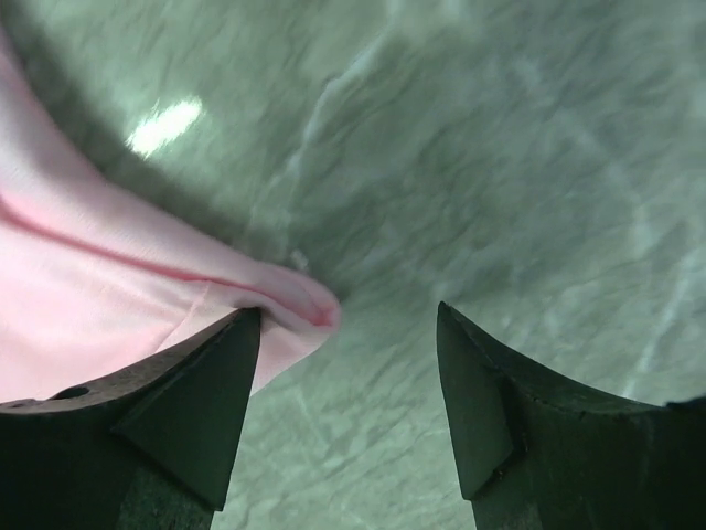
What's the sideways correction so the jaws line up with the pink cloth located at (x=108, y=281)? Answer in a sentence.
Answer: Seen from the wrist camera, the pink cloth is offset from the fingertips by 7.5 cm left.
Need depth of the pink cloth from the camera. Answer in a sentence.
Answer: Measured from the camera, the pink cloth is 13.7 cm away.
